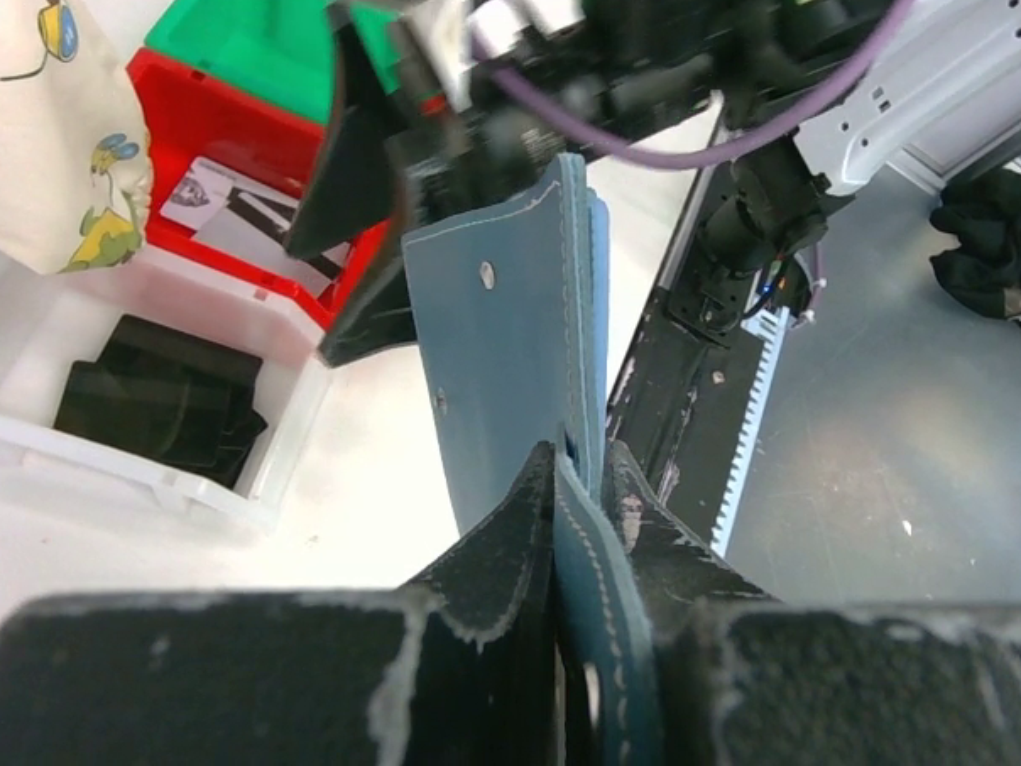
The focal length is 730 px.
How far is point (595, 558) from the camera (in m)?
0.09
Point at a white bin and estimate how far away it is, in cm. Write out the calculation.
Position in the image: (29, 322)
Edges: (86, 467), (145, 248)
Apparent span = sqrt((145 - 86)^2 + (467 - 248)^2) = 227 px
Real span: about 11.9 cm
Depth = focal length * real span / apparent span = 730 * 11.9 / 227 = 38.3 cm
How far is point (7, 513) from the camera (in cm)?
38.8
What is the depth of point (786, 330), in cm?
67.6
